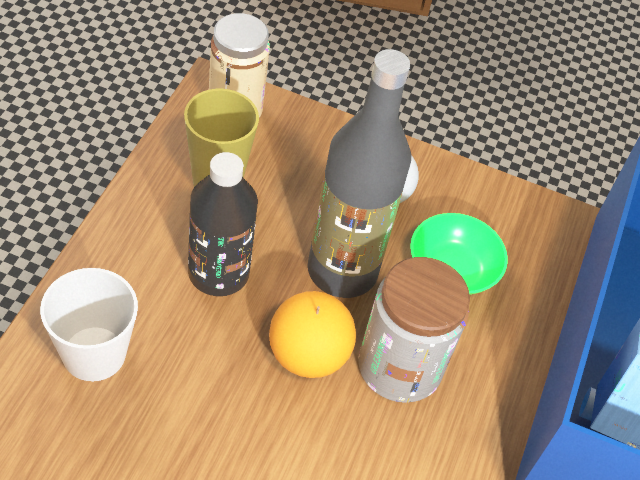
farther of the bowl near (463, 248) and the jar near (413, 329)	The bowl
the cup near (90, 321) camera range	41 inches
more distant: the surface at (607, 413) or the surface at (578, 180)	The surface at (578, 180)
